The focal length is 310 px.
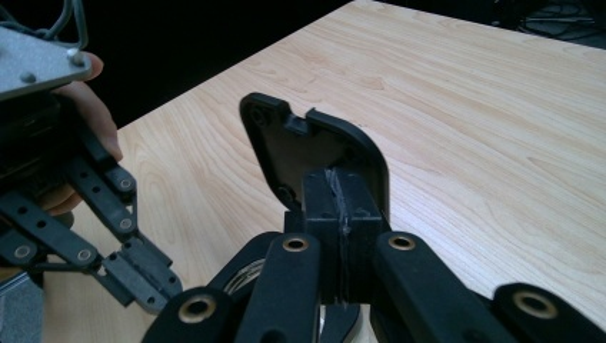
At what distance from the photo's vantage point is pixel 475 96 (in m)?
0.333

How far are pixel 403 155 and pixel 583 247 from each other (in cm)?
14.7

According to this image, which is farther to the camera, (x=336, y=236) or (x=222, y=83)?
(x=222, y=83)

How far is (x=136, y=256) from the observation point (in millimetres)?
148

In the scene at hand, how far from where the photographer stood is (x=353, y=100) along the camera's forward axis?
0.377m

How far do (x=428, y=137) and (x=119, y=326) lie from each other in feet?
1.060

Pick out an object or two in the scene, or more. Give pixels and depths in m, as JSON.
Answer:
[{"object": "hinged lid", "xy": [315, 152], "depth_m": 0.123}]

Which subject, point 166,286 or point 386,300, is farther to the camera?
point 166,286

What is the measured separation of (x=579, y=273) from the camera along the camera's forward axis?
0.655ft

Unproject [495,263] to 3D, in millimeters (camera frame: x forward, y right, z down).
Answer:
(216, 135, 65)

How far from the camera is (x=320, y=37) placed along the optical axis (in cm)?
50.9

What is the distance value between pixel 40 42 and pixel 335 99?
309 mm

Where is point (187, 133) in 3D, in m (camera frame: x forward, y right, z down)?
(0.416, -0.154, -0.050)

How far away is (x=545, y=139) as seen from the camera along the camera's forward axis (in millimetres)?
275

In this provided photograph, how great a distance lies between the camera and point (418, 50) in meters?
0.418

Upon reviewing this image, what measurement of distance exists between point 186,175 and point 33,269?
230mm

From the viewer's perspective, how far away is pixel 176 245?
295mm

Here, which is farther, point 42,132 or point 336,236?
point 42,132
